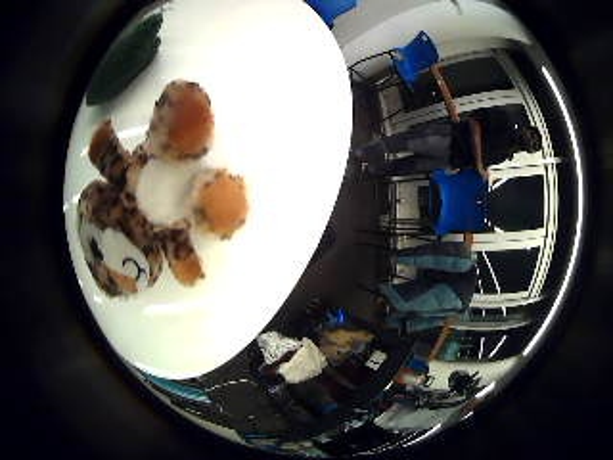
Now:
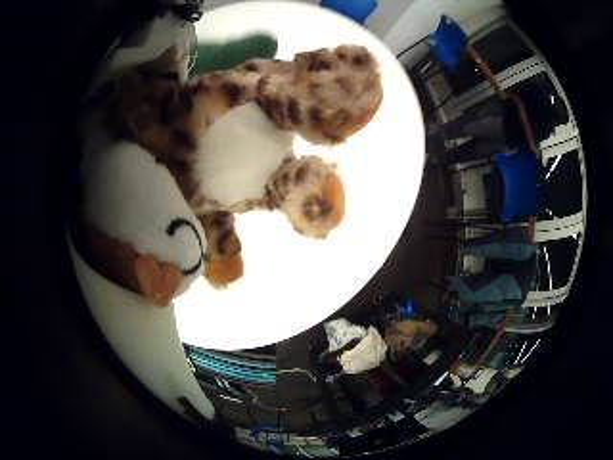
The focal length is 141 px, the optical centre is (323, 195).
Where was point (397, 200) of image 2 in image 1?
[284, 247]
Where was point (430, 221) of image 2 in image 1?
[361, 228]
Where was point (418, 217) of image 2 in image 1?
[346, 222]
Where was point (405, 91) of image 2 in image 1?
[338, 88]
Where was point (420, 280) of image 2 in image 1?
[353, 285]
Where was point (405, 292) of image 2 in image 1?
[336, 300]
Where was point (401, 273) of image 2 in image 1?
[332, 279]
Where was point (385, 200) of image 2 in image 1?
[262, 250]
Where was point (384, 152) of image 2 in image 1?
[269, 173]
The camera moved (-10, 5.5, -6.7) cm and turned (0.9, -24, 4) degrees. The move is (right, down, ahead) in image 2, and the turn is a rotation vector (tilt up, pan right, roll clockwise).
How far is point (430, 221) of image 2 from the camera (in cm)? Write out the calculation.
In image 1: (361, 228)
Lens distortion: too large to triangulate
Depth by eye ~ 121.7 cm
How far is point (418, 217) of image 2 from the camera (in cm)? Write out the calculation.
In image 1: (346, 222)
Lens distortion: too large to triangulate
Depth by eye ~ 119.6 cm
